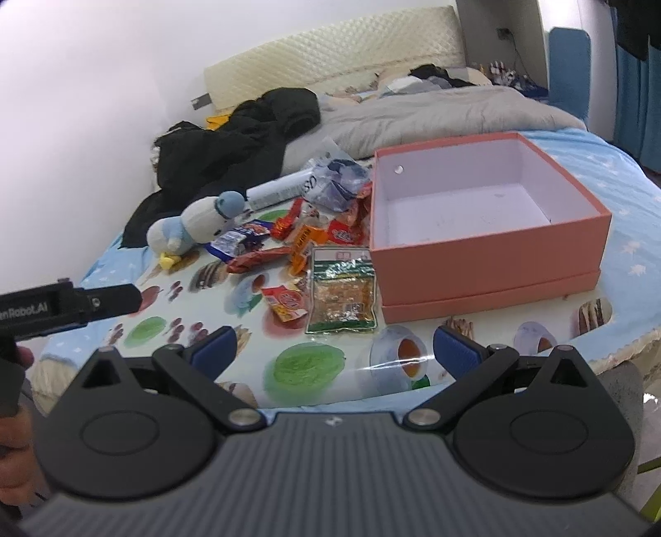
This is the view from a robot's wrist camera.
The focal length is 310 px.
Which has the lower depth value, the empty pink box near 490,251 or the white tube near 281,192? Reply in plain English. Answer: The empty pink box.
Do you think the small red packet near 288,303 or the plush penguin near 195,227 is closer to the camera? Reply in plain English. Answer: The small red packet is in front.
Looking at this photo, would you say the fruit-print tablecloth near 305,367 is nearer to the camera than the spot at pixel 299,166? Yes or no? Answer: yes
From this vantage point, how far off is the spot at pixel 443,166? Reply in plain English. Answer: Maybe 0.575m.
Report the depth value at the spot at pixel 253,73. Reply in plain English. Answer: Looks like 1.771m.
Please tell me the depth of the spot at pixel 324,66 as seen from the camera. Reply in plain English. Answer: The depth is 1.751m.
